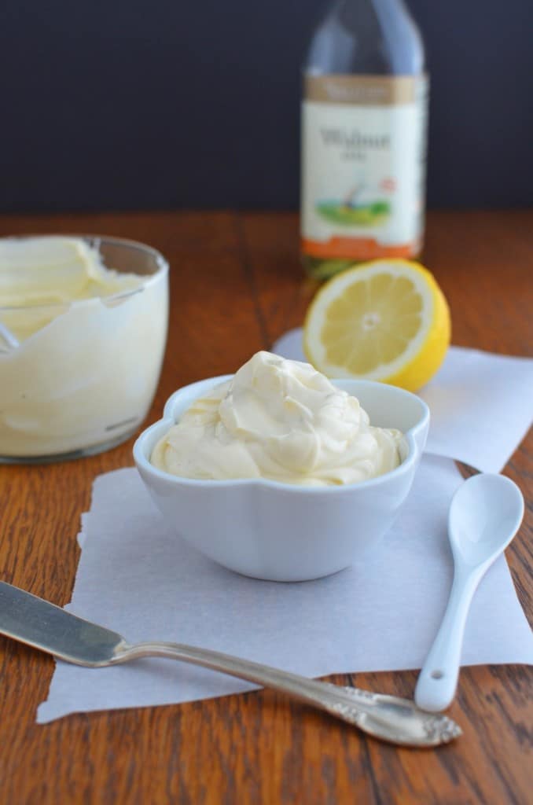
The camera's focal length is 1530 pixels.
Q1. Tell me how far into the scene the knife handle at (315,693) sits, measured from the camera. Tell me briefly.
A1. It's about 48.2 cm away.

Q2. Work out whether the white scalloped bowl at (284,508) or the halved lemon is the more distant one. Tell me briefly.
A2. I'd go with the halved lemon.

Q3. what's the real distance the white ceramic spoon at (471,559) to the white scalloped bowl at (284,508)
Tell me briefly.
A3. My estimate is 8.2 cm.

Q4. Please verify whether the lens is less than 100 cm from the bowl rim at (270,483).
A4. Yes.

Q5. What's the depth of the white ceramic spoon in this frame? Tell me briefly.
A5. About 55.9 cm from the camera.

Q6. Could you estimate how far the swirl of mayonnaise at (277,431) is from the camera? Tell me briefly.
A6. It's about 54.4 cm away.

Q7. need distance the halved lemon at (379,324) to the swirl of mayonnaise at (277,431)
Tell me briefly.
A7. It comes to 20.6 cm.

